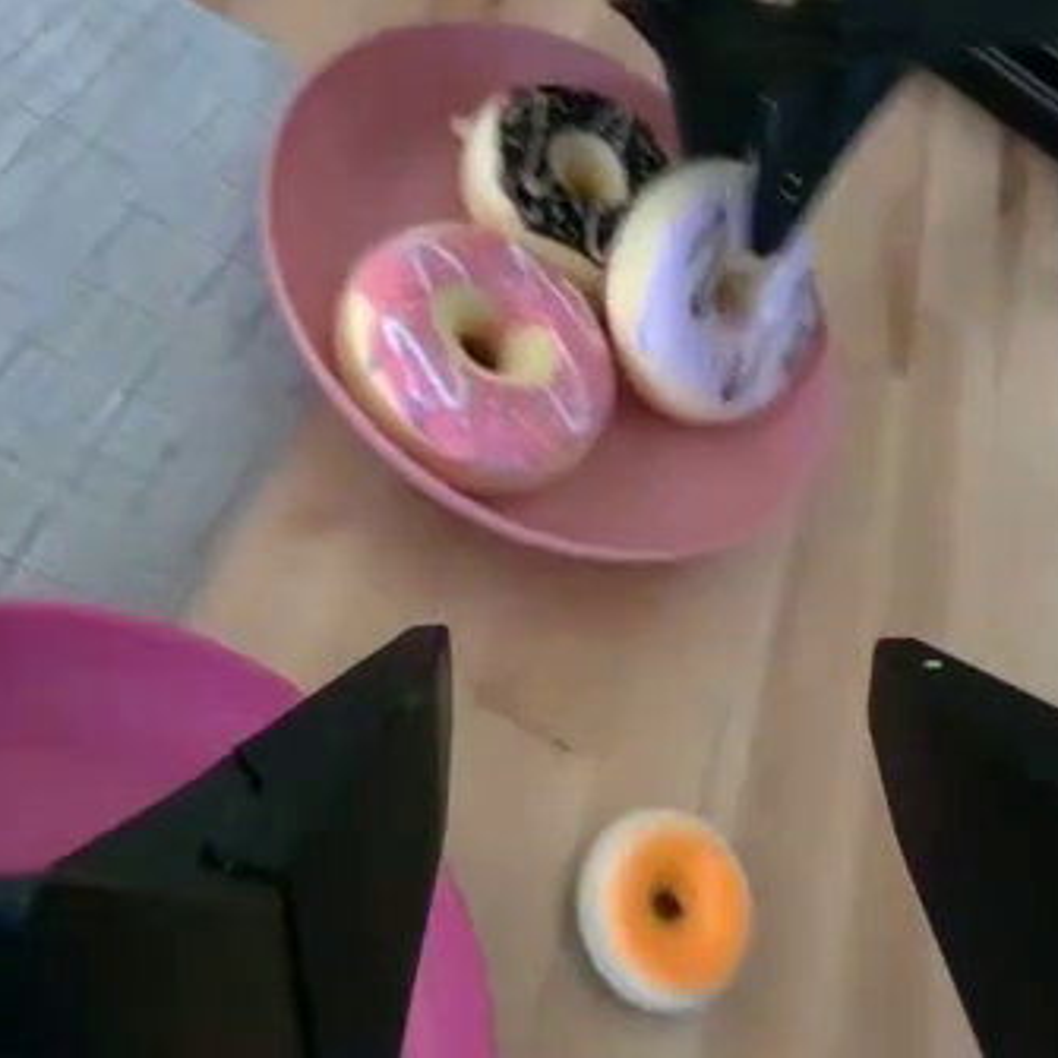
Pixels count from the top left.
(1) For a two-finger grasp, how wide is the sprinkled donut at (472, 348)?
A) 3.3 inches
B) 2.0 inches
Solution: A
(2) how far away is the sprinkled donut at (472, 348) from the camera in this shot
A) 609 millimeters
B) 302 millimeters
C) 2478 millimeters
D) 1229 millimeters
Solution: B
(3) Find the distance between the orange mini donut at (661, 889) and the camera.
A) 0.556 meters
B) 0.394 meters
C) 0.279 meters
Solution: C
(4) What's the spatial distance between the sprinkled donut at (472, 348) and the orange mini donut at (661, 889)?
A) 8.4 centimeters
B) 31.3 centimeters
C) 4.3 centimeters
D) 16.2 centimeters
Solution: D
